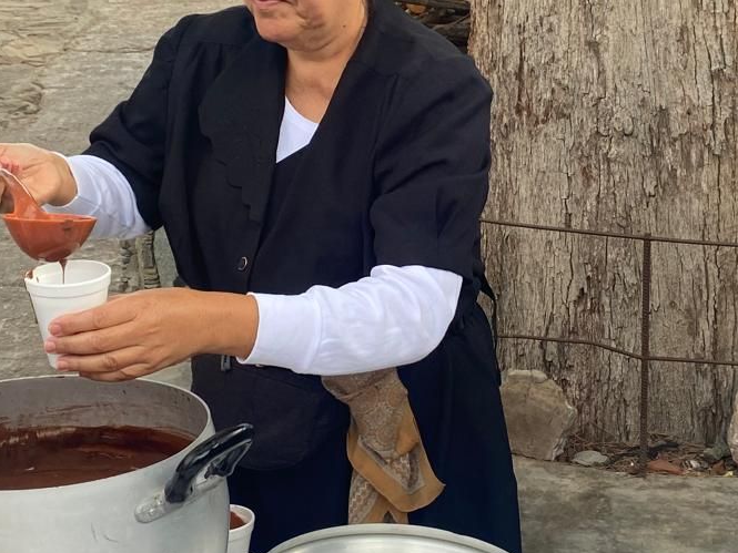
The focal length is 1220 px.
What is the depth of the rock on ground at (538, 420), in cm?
312.3
